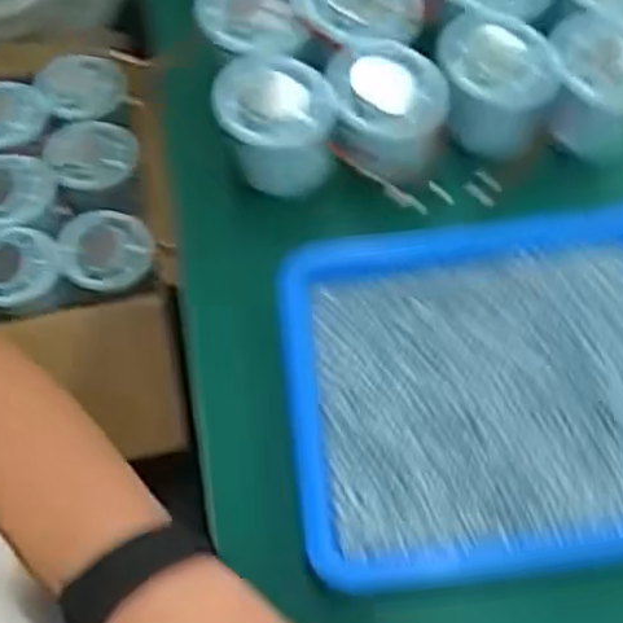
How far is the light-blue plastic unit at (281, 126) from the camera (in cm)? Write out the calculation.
Opposite edges: (273, 54), (273, 197)
True size ≈ 7.9 cm
Size in the image = 197 - 54 = 143 px
Focal length ≈ 830 px
Distance from the camera = focal length · true size / size in the image = 830 · 7.9 / 143 = 45.9 cm
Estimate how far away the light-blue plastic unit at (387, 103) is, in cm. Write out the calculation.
Opposite edges: (387, 39), (387, 180)
True size ≈ 7.8 cm
Size in the image = 180 - 39 = 141 px
Distance from the camera = focal length · true size / size in the image = 830 · 7.8 / 141 = 45.9 cm
